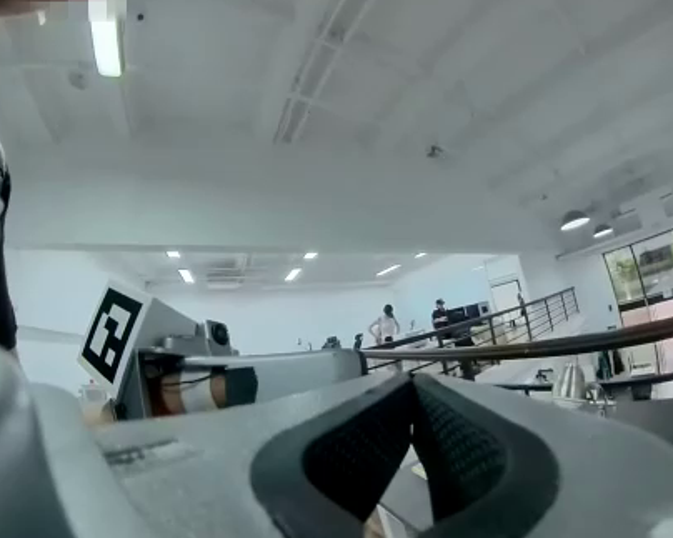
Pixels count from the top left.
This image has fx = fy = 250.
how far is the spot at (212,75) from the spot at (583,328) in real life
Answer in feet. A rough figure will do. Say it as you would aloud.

Twenty-eight feet

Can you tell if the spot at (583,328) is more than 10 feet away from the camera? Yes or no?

Yes

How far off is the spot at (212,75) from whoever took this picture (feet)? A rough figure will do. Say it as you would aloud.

Six feet

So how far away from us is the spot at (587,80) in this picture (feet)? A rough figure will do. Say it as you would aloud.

Five feet

